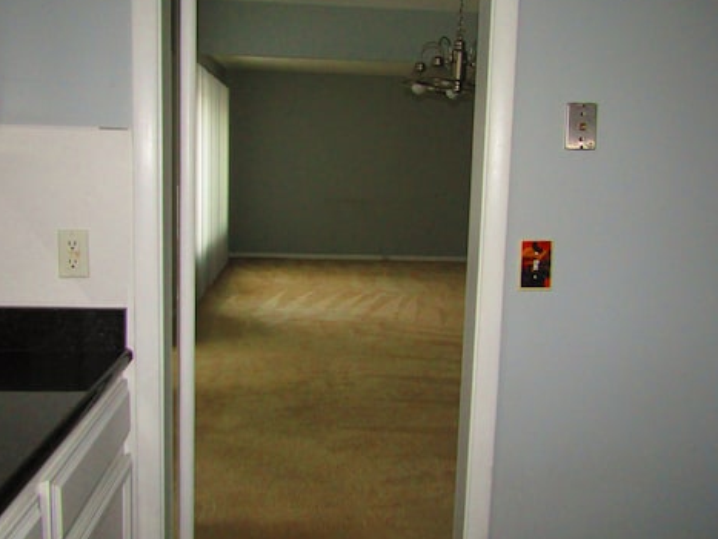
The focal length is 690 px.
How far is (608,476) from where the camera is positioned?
6.00 ft

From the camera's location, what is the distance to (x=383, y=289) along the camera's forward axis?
23.7 ft

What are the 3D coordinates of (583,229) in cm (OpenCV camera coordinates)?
(56, -10, 171)

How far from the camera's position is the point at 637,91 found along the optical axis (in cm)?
167

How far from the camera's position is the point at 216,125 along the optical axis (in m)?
6.95

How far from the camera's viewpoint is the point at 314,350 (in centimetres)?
487

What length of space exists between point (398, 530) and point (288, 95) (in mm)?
7009

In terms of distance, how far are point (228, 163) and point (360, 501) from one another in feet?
20.9

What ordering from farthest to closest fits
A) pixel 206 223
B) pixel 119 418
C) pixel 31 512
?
pixel 206 223 > pixel 119 418 > pixel 31 512

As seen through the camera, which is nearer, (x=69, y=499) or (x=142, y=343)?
(x=69, y=499)

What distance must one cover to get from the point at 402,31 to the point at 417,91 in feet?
4.65

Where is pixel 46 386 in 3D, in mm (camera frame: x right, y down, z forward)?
(-636, 238, 1417)

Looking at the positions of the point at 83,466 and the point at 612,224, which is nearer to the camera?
the point at 83,466

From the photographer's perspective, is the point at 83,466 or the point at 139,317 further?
the point at 139,317

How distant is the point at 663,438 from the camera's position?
183cm

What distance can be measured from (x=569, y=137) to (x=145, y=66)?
1008 mm

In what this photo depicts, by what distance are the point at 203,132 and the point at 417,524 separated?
4407 millimetres

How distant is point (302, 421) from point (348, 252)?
5721 mm

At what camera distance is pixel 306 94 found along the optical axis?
28.7 feet

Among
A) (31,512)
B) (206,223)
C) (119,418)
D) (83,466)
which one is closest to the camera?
(31,512)

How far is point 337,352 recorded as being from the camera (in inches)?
191

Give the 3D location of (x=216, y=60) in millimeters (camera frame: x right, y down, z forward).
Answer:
(-1555, -2276, 7443)

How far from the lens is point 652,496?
1848 millimetres
